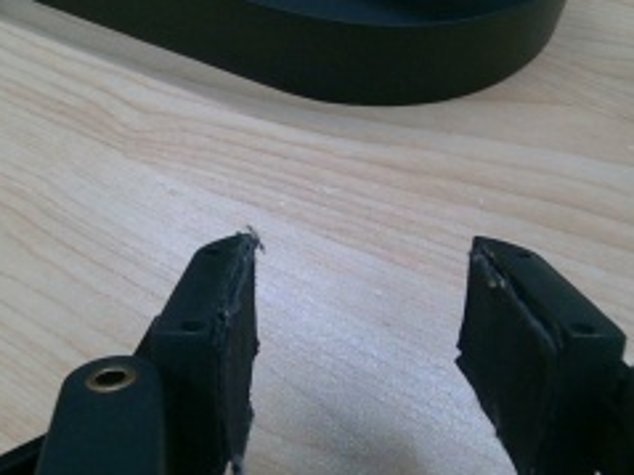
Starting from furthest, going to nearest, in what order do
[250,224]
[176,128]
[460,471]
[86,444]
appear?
[176,128] → [250,224] → [460,471] → [86,444]

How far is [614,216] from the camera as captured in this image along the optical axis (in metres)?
0.16

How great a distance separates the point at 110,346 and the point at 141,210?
0.136 ft

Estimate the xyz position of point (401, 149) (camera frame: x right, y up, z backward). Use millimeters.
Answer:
(26, 27, -178)

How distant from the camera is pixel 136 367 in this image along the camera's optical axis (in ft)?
0.23

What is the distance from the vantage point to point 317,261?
6.03 inches

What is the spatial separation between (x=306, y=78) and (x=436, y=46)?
4.1 cm

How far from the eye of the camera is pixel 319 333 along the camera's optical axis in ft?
0.46

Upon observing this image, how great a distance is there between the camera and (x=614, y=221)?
16.3 centimetres

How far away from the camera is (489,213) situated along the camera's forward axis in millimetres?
164

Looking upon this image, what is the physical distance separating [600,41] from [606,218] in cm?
8.5

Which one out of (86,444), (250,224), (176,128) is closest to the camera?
(86,444)

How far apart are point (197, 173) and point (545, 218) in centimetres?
10.1

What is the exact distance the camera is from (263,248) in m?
0.15

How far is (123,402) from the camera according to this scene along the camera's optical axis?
6.4cm

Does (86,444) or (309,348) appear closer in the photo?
(86,444)

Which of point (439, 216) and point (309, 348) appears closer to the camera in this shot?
point (309, 348)

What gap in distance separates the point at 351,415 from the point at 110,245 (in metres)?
0.08

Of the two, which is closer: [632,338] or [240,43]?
[632,338]

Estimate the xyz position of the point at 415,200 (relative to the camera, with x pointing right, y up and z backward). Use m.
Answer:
(0.028, 0.011, -0.166)

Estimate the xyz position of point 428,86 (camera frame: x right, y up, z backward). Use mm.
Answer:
(35, 47, -183)

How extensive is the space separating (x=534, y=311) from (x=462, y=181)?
0.10 metres

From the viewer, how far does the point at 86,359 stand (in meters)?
0.14
